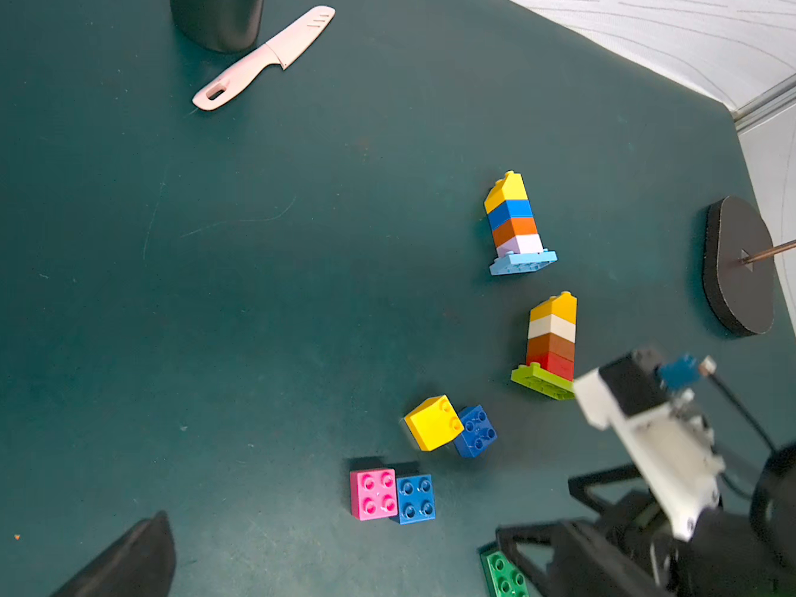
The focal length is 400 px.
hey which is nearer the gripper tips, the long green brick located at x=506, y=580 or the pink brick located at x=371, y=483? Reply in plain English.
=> Looking at the long green brick located at x=506, y=580 and the pink brick located at x=371, y=483, the one closer to the robot's fingers is the pink brick.
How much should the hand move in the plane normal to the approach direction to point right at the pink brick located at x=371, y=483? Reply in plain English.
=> The in-plane displacement from the gripper axis to the pink brick located at x=371, y=483 amounts to 0.6 centimeters to the right and 15.3 centimeters down.
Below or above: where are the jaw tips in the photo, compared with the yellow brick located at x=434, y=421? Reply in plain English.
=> In the photo, the jaw tips are below the yellow brick located at x=434, y=421.
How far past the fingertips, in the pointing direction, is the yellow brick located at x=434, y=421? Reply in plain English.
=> Ignoring sideways offset, the yellow brick located at x=434, y=421 is ahead of the fingertips along the gripper's axis by 19.5 centimeters.
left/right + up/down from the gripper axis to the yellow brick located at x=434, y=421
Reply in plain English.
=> To line the gripper up with the yellow brick located at x=434, y=421 in its own frame, it should move 5.9 centimeters to the right and 12.7 centimeters down.
